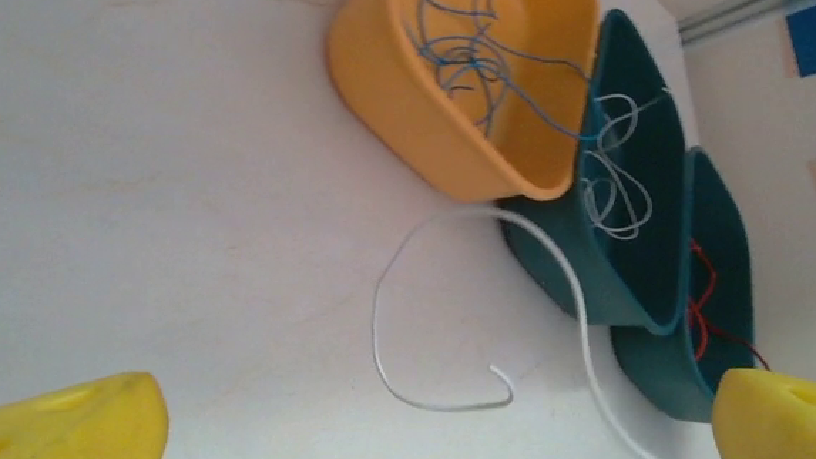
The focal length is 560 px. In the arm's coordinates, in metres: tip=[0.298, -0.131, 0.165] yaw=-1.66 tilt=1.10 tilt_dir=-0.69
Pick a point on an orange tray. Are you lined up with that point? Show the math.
Orange tray: pixel (386, 120)
Spot straight below the gripper: (109, 409)
Offset right in the image ≈ 0.097 m
Offset up in the image ≈ 0.138 m
Image right, in the arm's axes = (cos(yaw), sin(yaw)) = (cos(-1.66), sin(-1.66)) = (-0.089, -0.996)
Image up, in the arm's axes = (-sin(yaw), cos(yaw)) = (0.996, -0.089)
Move = offset right × image right + offset up × image up = 0.097 × (-0.089, -0.996) + 0.138 × (0.996, -0.089) = (0.129, -0.109) m
New position = tip + move = (0.298, -0.131) + (0.129, -0.109) = (0.427, -0.240) m
Distance to move = √(0.129² + (-0.109)²) = 0.169 m
Lined up (within 0.02 m)? 0.169 ≥ 0.02, so no
